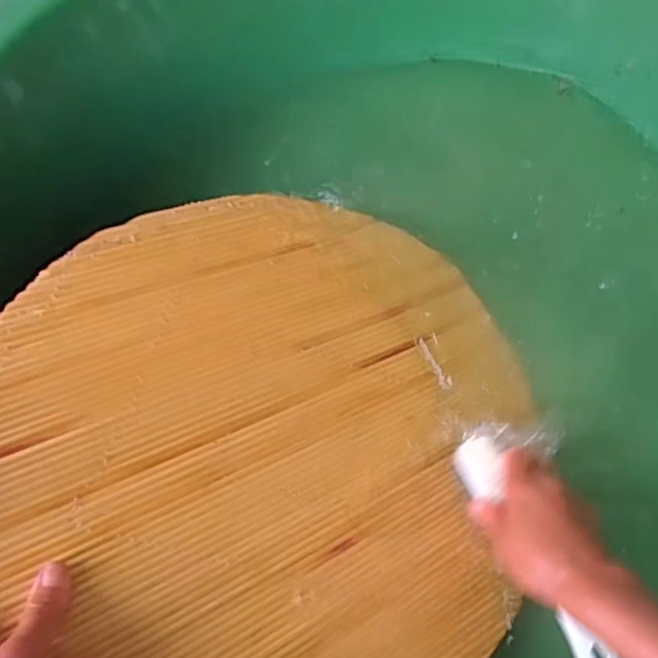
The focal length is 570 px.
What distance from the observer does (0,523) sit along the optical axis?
1.227ft

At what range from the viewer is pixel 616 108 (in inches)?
20.71

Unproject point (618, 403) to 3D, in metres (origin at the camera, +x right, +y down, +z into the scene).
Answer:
(0.258, 0.067, 0.464)

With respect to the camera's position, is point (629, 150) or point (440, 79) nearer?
point (629, 150)

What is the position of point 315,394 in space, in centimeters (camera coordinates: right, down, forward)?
(-0.8, 5.7, 45.9)

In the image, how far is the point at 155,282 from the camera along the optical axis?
1.561ft

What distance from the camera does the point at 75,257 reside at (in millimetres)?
476

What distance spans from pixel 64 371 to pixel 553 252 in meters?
0.407

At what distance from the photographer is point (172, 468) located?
1.346 ft

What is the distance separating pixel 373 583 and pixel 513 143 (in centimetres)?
41.4

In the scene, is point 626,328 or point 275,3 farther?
point 275,3

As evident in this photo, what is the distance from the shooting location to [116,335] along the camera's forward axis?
1.480ft

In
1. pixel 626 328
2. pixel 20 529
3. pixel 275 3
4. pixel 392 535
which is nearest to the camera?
pixel 20 529

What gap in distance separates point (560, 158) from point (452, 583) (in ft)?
1.282

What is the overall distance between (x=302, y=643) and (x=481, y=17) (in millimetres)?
549

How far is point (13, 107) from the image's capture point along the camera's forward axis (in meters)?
0.511

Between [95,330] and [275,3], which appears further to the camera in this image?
[275,3]

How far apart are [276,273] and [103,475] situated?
208 mm

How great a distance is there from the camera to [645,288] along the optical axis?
0.475 meters

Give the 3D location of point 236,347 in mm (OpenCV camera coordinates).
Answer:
(-68, 20, 466)

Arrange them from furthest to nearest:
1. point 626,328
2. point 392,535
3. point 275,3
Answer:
point 275,3, point 626,328, point 392,535

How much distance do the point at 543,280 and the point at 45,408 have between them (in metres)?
0.409

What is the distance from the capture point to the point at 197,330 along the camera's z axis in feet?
1.528
